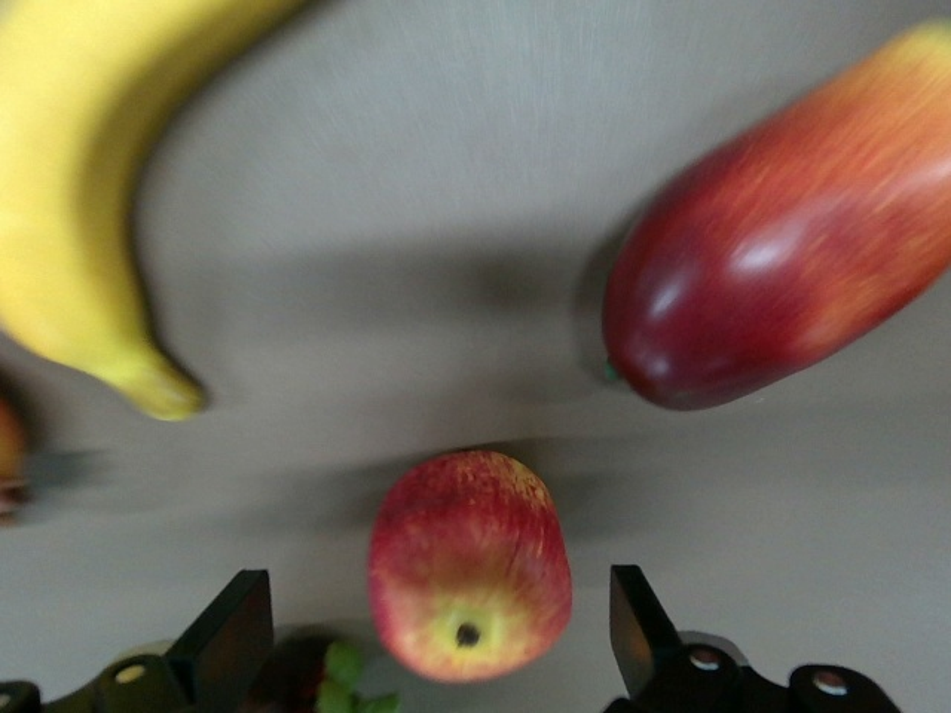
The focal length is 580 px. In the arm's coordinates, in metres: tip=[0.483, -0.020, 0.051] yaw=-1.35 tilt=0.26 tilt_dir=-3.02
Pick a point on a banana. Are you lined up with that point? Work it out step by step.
Banana: pixel (97, 73)
Going straight down, the gripper lands at: (446, 556)
Gap right in the image ≈ -0.087 m
Gap up in the image ≈ 0.136 m
Image right, in the arm's axes = (cos(yaw), sin(yaw)) = (cos(-1.35), sin(-1.35)) = (0.219, -0.976)
Image up, in the arm's axes = (-sin(yaw), cos(yaw)) = (0.976, 0.219)
Move = gap right × image right + gap up × image up = -0.087 × (0.219, -0.976) + 0.136 × (0.976, 0.219) = (0.114, 0.115) m
Target = tip + move = (0.483, -0.020) + (0.114, 0.115) = (0.597, 0.095) m
Length of the move = √(0.114² + 0.115²) = 0.162 m
Lined up (within 0.02 m)? 0.162 ≥ 0.02, so no
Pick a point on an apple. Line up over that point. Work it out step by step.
Apple: pixel (470, 575)
Going straight down, the gripper lands at: (446, 556)
Gap right in the image ≈ 0.007 m
Gap up in the image ≈ -0.005 m
Image right, in the arm's axes = (cos(yaw), sin(yaw)) = (cos(-1.35), sin(-1.35)) = (0.219, -0.976)
Image up, in the arm's axes = (-sin(yaw), cos(yaw)) = (0.976, 0.219)
Move = gap right × image right + gap up × image up = 0.007 × (0.219, -0.976) + (-0.005) × (0.976, 0.219) = (-0.003, -0.008) m
Target = tip + move = (0.483, -0.020) + (-0.003, -0.008) = (0.480, -0.028) m
Length of the move = √((-0.003)² + (-0.008)²) = 0.009 m
Lined up to begin with (within 0.02 m)? 0.009 < 0.02, so yes
